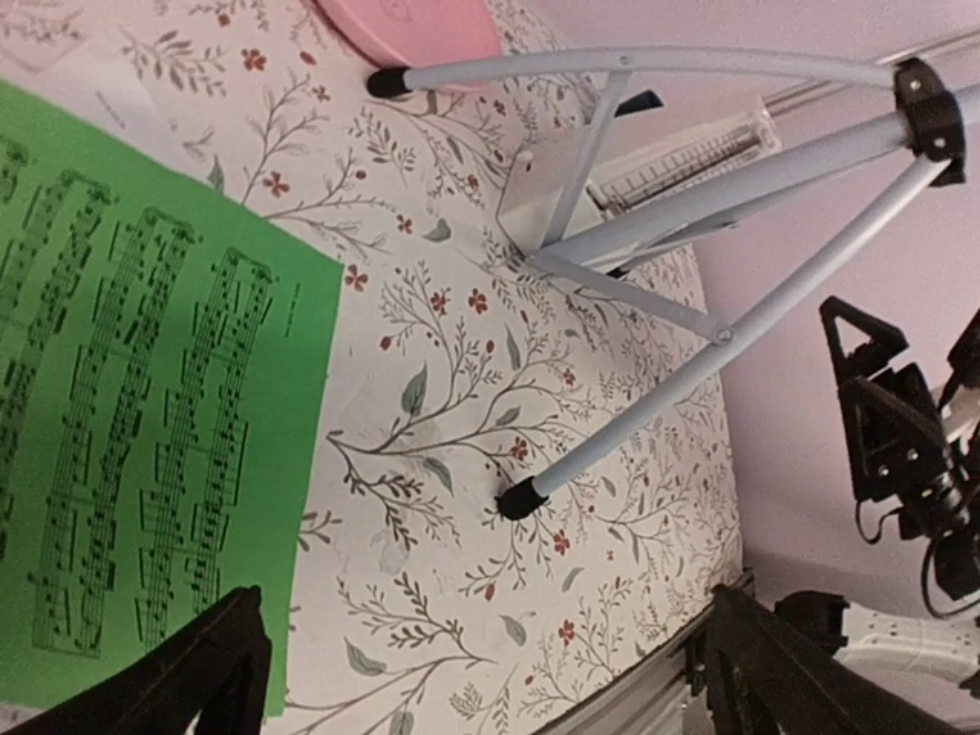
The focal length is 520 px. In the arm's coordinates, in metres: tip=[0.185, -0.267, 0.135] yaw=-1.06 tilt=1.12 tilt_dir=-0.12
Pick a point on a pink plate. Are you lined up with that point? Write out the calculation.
Pink plate: at (406, 23)
Going straight down, the gripper lands at: (231, 577)
Gap right in the picture: about 0.048 m
Gap up in the picture: about 0.370 m
Picture right, in the arm's axes = (cos(yaw), sin(yaw)) = (cos(-1.06), sin(-1.06)) = (0.489, -0.872)
Picture up, in the arm's axes = (-sin(yaw), cos(yaw)) = (0.872, 0.489)
Move = gap right * picture right + gap up * picture up = 0.048 * (0.489, -0.872) + 0.370 * (0.872, 0.489) = (0.346, 0.139) m
Target = tip + move = (0.185, -0.267) + (0.346, 0.139) = (0.531, -0.128) m
Distance to move = sqrt(0.346^2 + 0.139^2) = 0.373 m
Lined up (within 0.02 m)? 0.373 >= 0.02, so no
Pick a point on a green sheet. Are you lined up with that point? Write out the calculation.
Green sheet: at (169, 320)
Going straight down, the gripper lands at: (231, 577)
Gap right in the picture: about -0.039 m
Gap up in the picture: about 0.092 m
Picture right, in the arm's axes = (cos(yaw), sin(yaw)) = (cos(-1.06), sin(-1.06)) = (0.489, -0.872)
Picture up, in the arm's axes = (-sin(yaw), cos(yaw)) = (0.872, 0.489)
Move = gap right * picture right + gap up * picture up = -0.039 * (0.489, -0.872) + 0.092 * (0.872, 0.489) = (0.061, 0.079) m
Target = tip + move = (0.185, -0.267) + (0.061, 0.079) = (0.246, -0.188) m
Distance to move = sqrt(0.061^2 + 0.079^2) = 0.100 m
Lined up (within 0.02 m)? 0.100 >= 0.02, so no
